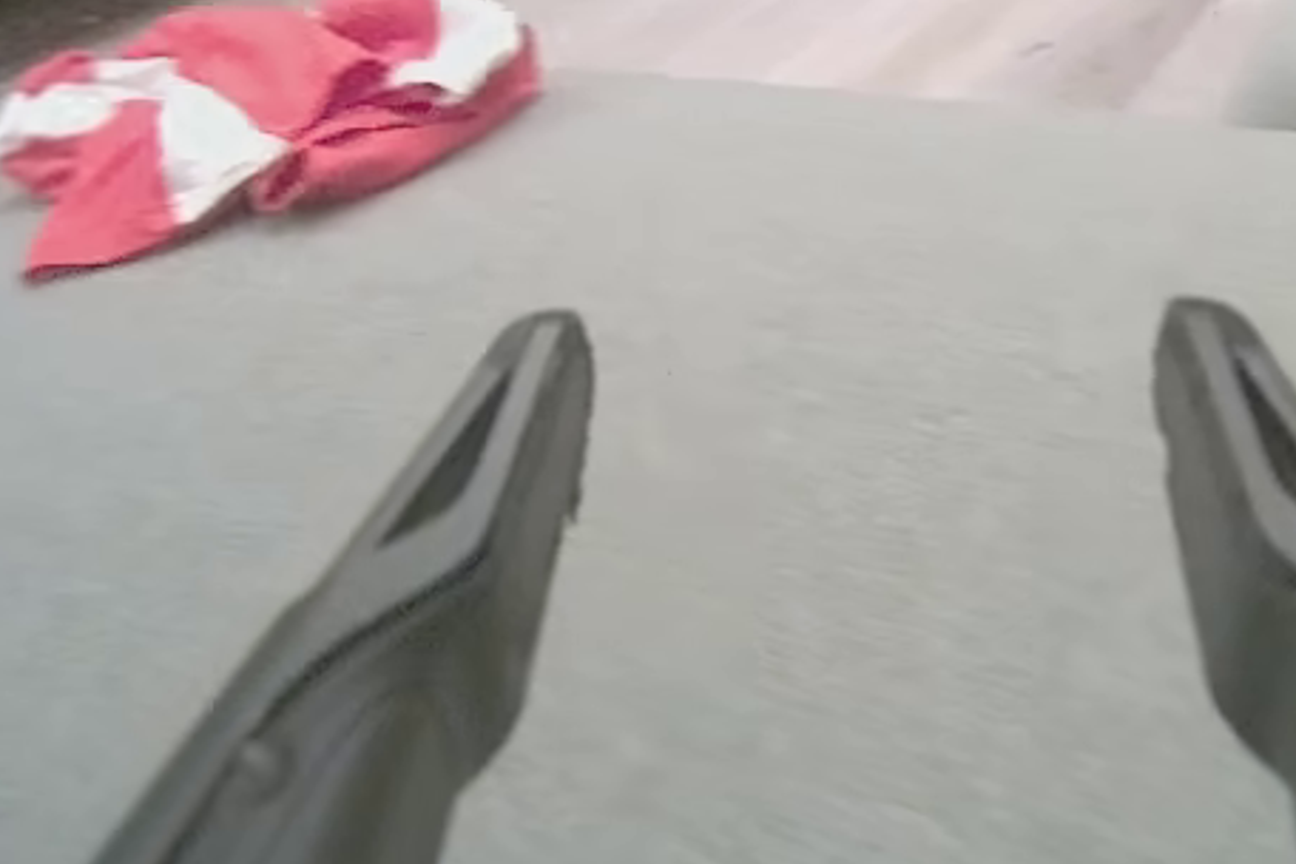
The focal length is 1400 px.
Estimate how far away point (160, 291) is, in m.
0.47
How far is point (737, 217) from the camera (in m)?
0.45
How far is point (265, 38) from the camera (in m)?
0.54
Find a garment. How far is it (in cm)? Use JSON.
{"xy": [274, 106], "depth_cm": 52.0}
